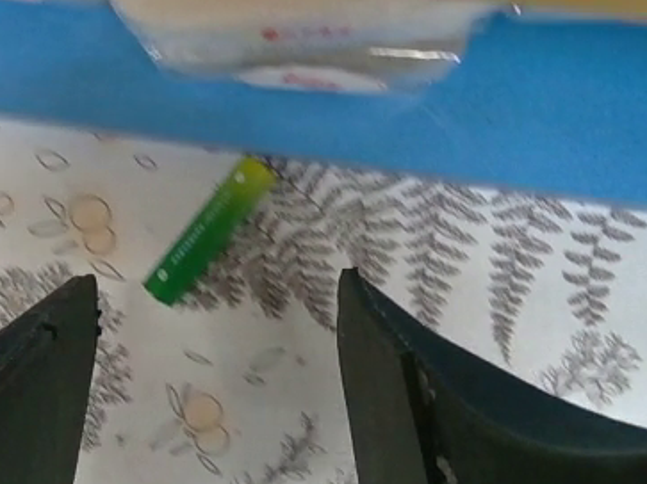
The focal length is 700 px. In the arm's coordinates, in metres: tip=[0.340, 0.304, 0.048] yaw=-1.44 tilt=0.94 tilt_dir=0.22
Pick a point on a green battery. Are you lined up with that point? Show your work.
Green battery: at (200, 242)
Spot straight below the gripper: (233, 287)
Error right in the image ≈ -0.009 m
Error up in the image ≈ 0.011 m
Image right, in the arm's axes = (cos(yaw), sin(yaw)) = (cos(-1.44), sin(-1.44)) = (0.130, -0.991)
Image up, in the arm's axes = (-sin(yaw), cos(yaw)) = (0.991, 0.130)
Move = error right × image right + error up × image up = -0.009 × (0.130, -0.991) + 0.011 × (0.991, 0.130) = (0.010, 0.010) m
New position = tip + move = (0.340, 0.304) + (0.010, 0.010) = (0.350, 0.314) m
Distance to move = √(0.010² + 0.010²) = 0.014 m
Lined up (within 0.02 m)? 0.014 < 0.02, so yes
